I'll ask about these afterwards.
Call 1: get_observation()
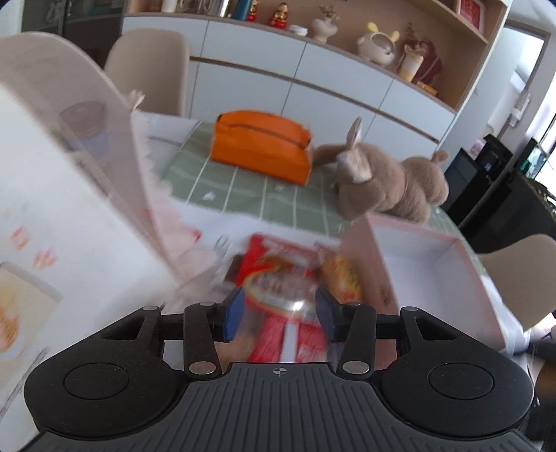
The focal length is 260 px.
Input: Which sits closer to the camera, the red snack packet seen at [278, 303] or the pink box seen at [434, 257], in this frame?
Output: red snack packet
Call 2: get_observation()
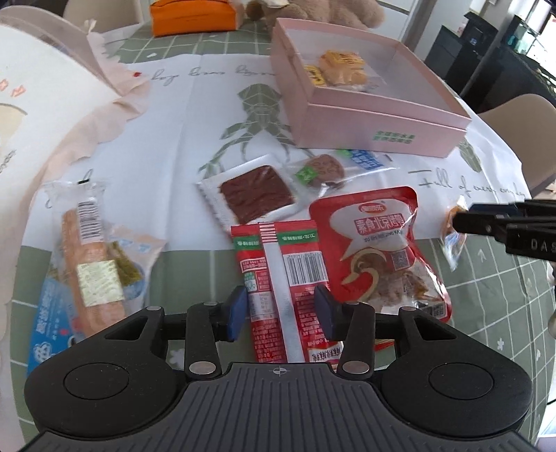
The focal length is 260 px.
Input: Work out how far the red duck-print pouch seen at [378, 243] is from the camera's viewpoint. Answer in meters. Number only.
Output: 0.169
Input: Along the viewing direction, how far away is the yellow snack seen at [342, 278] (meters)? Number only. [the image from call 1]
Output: 0.267
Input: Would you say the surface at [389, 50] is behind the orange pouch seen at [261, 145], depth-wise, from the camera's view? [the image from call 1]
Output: yep
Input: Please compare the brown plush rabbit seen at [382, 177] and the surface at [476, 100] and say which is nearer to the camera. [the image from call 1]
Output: brown plush rabbit seen at [382, 177]
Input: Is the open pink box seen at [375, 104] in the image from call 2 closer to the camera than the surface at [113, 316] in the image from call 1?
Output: nope
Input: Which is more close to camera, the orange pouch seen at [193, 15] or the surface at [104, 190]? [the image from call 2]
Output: surface at [104, 190]
